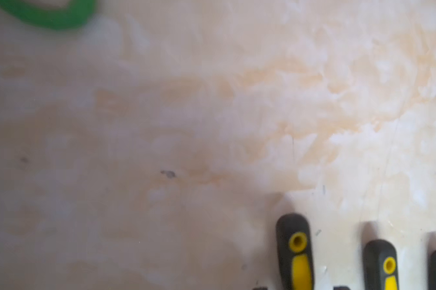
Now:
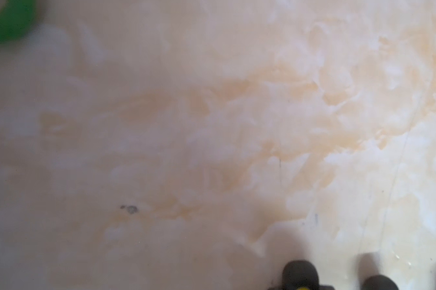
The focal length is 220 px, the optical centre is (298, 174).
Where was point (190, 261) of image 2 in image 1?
[219, 221]
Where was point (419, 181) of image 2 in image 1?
[408, 161]
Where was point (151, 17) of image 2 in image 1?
[187, 14]
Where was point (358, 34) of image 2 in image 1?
[355, 35]
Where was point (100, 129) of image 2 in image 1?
[144, 105]
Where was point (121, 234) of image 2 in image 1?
[161, 196]
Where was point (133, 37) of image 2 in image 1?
[172, 30]
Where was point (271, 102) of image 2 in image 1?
[285, 88]
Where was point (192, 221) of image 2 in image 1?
[220, 187]
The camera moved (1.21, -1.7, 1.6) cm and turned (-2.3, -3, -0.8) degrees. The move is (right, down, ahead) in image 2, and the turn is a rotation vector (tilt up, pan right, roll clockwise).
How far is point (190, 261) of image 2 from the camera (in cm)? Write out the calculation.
Match in image 1: (219, 221)
Lens distortion: small, but non-square pixels can throw off triangulation
Depth ≈ 8.9 cm
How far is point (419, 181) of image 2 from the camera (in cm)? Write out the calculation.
Match in image 1: (408, 161)
Lens distortion: small
Corrected for the turn = (408, 161) rotated by (2.3, 3, 0.8) degrees = (423, 153)
Disparity in y = 153 - 181 = -28 px
Pixels from centre = 153 - 174 = -21 px
Depth = (focal length × move down - pixels from centre × move ahead) / disparity = (220 × (-1.7) - (-21) × 1.6) / (-28) = (-374 - (-33.6)) / (-28) = -340.4 / (-28) = 12.2 cm
